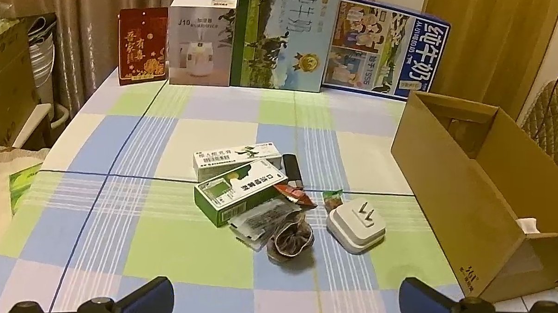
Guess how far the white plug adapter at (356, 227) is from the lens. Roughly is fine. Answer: 42 centimeters
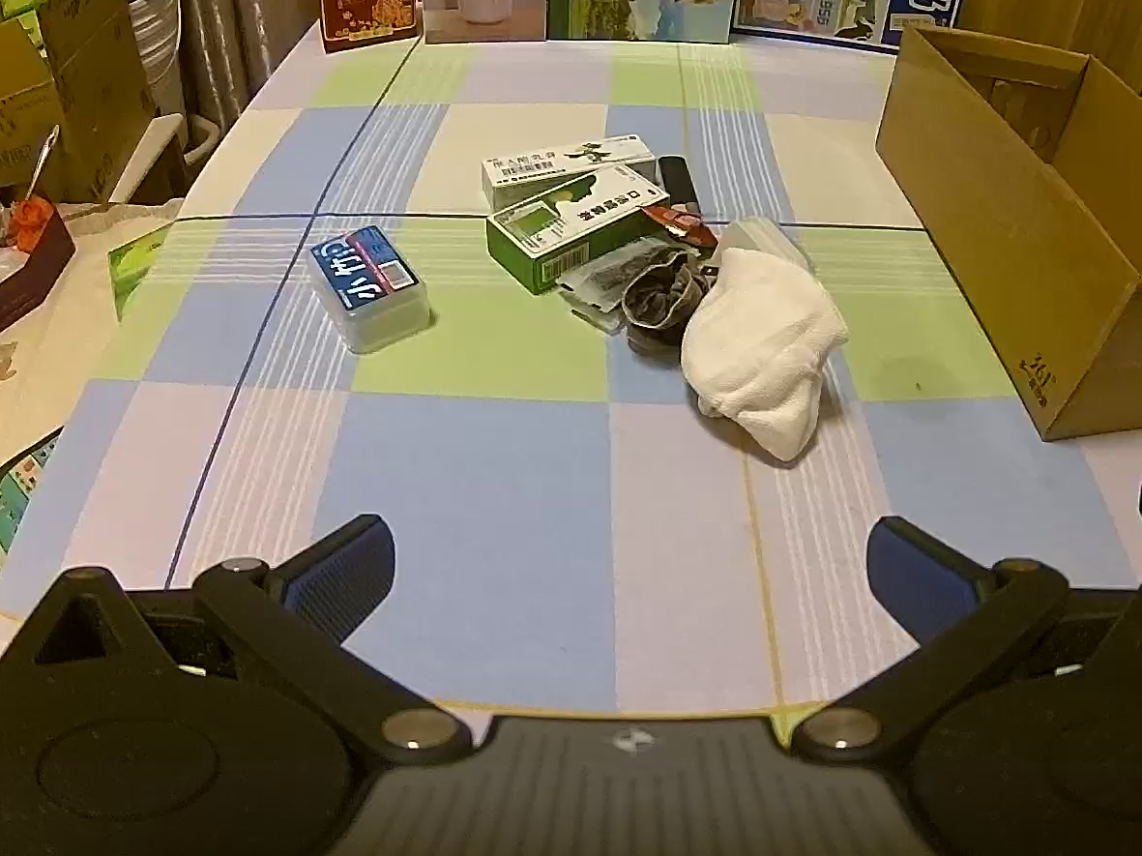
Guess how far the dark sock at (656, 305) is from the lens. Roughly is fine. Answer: 41 centimeters
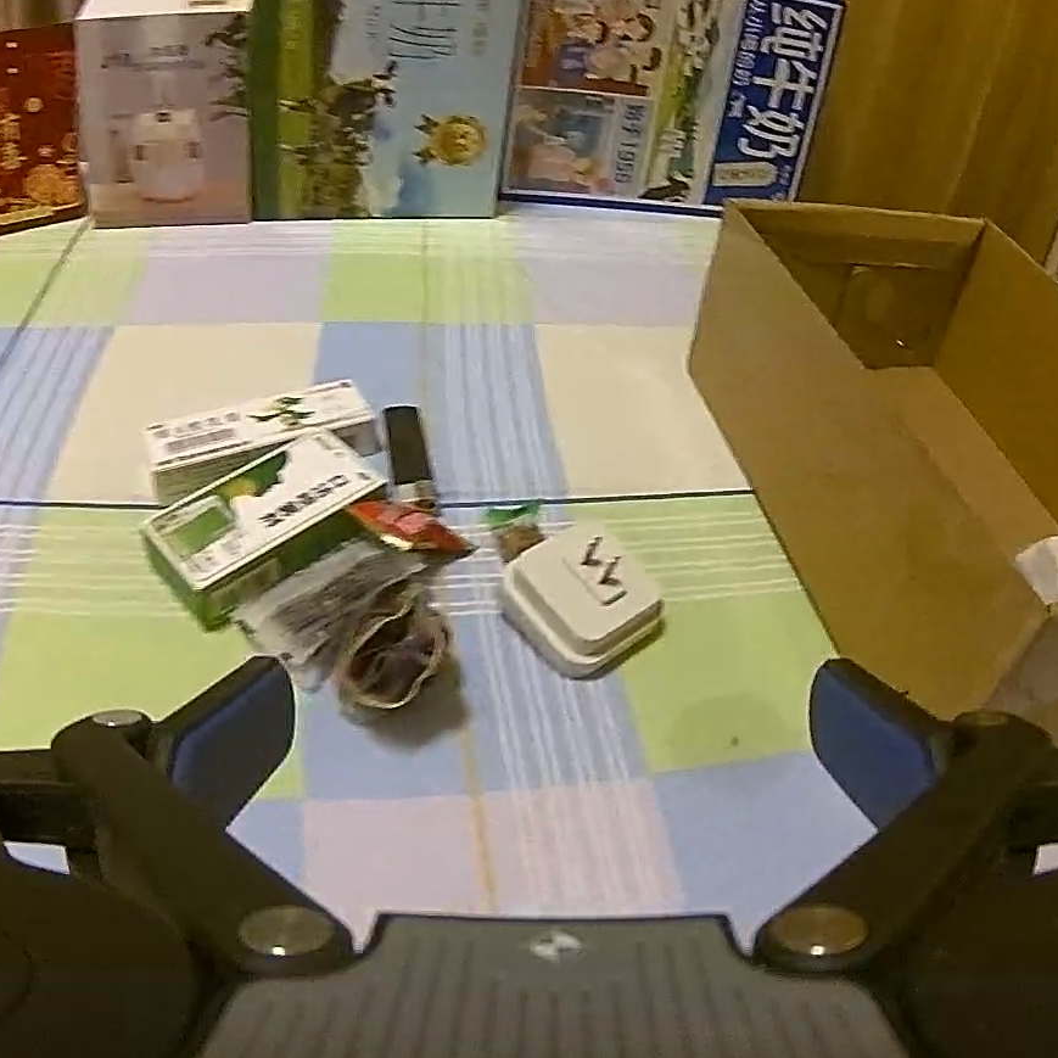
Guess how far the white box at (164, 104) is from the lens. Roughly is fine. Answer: 61 centimeters
